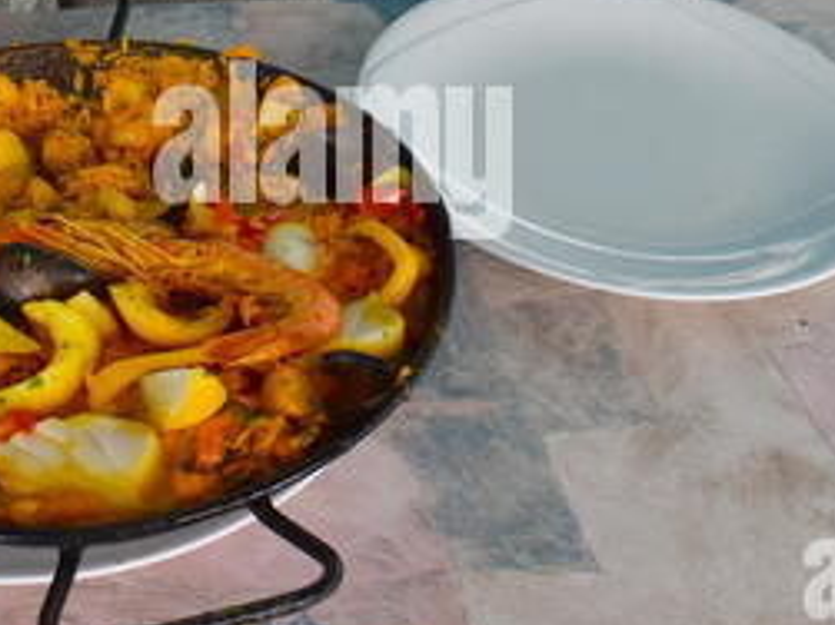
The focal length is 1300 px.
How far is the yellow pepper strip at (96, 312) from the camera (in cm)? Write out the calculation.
Opposite edges: (75, 294), (117, 335)
Actual size: about 3.9 cm
Size in the image = sqrt((117 - 75)^2 + (335 - 294)^2) = 59 px
Distance = focal length * actual size / size in the image = 1300 * 3.9 / 59 = 85.9 cm
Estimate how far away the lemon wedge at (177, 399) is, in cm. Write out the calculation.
Opposite edges: (139, 394), (227, 394)
Actual size: about 5.4 cm
Size in the image = 227 - 139 = 88 px
Distance = focal length * actual size / size in the image = 1300 * 5.4 / 88 = 79.8 cm
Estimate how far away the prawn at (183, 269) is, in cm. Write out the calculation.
Opposite edges: (37, 220), (321, 347)
Actual size: about 21.2 cm
Size in the image = sqrt((321 - 37)^2 + (347 - 220)^2) = 311 px
Distance = focal length * actual size / size in the image = 1300 * 21.2 / 311 = 88.6 cm
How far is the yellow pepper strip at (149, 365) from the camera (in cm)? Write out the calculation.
Opposite edges: (87, 398), (203, 348)
Actual size: about 8.1 cm
Size in the image = sqrt((203 - 87)^2 + (398 - 348)^2) = 126 px
Distance = focal length * actual size / size in the image = 1300 * 8.1 / 126 = 83.6 cm
